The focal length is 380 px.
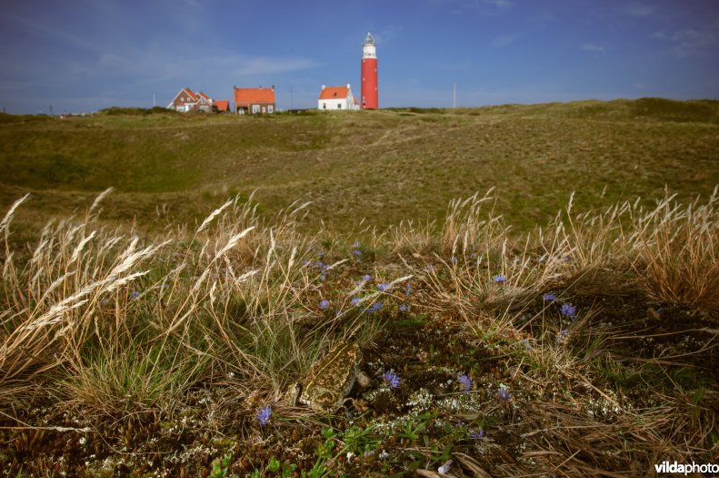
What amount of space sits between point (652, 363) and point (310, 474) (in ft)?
5.83

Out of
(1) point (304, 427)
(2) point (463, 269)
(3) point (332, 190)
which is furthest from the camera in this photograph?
(3) point (332, 190)

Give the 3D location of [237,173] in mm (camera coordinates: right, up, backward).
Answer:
(-8975, 4830, -27877)

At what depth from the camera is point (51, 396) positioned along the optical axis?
1.71 metres

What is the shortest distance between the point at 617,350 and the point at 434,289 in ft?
3.91

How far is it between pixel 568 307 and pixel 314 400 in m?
1.63

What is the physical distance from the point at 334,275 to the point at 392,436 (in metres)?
2.03

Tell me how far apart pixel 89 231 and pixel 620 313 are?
8.19m

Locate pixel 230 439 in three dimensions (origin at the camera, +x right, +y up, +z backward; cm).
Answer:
(-52, -80, -152)

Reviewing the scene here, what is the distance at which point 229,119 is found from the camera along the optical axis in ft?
152

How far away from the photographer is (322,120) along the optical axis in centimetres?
4483

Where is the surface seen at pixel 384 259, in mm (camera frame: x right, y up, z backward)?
(264, -214, -4050)

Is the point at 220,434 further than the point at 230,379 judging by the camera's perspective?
No

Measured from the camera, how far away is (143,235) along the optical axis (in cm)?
590

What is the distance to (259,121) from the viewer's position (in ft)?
142

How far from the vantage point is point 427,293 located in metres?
2.88

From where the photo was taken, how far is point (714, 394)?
1.59 metres

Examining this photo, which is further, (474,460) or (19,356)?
(19,356)

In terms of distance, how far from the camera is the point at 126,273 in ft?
8.56

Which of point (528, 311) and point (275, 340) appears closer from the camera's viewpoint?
point (275, 340)

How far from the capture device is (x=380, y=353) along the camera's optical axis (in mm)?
2090

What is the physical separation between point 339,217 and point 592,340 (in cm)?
1292

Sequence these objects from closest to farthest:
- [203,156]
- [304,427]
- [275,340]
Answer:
[304,427] < [275,340] < [203,156]
